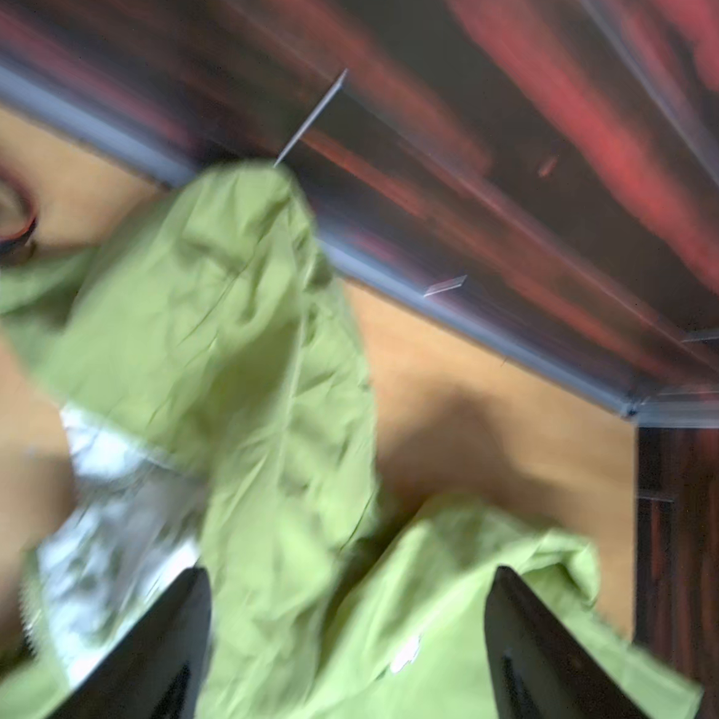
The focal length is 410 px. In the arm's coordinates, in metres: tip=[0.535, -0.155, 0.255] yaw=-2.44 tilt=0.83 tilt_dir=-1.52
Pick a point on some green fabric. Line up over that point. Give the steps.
Green fabric: pixel (187, 328)
Spot straight below the gripper: (154, 487)
Error right in the picture ≈ 0.016 m
Error up in the picture ≈ 0.106 m
Picture right, in the arm's axes = (cos(yaw), sin(yaw)) = (cos(-2.44), sin(-2.44)) = (-0.764, -0.645)
Picture up, in the arm's axes = (-sin(yaw), cos(yaw)) = (0.645, -0.764)
Move = error right × picture right + error up × picture up = 0.016 × (-0.764, -0.645) + 0.106 × (0.645, -0.764) = (0.056, -0.091) m
Target = tip + move = (0.535, -0.155) + (0.056, -0.091) = (0.591, -0.246) m
Length of the move = √(0.056² + (-0.091)²) = 0.107 m
Lined up already (within 0.02 m)? 0.107 ≥ 0.02, so no
